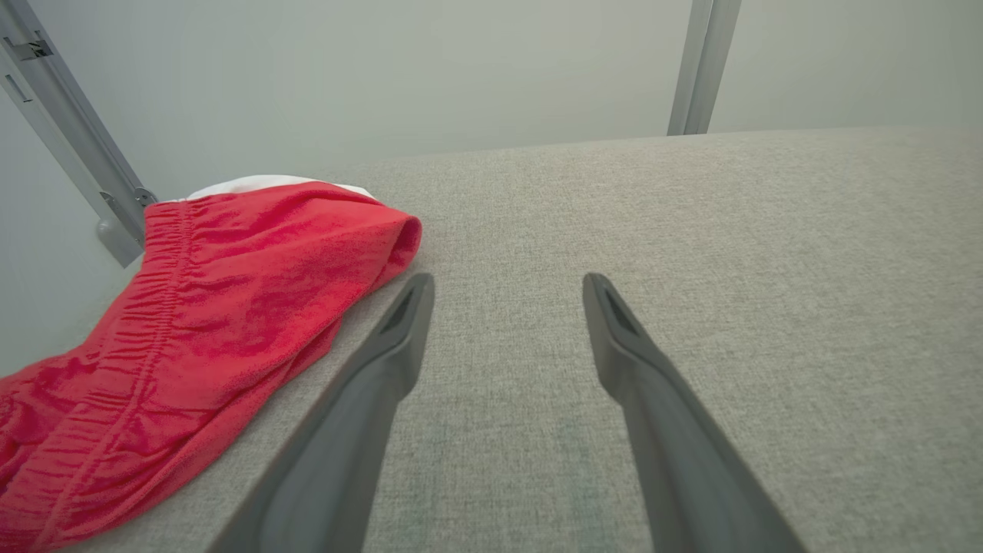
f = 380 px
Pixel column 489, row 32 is 4 centimetres above the table.
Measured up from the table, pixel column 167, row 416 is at 2 centimetres.
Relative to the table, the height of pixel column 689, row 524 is 7 centimetres.
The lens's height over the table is 14 centimetres.
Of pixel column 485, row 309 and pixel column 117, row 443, pixel column 117, row 443 is higher.
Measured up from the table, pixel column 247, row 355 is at 2 centimetres.
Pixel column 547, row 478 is 0 centimetres above the table.
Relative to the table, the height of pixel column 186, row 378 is 3 centimetres.
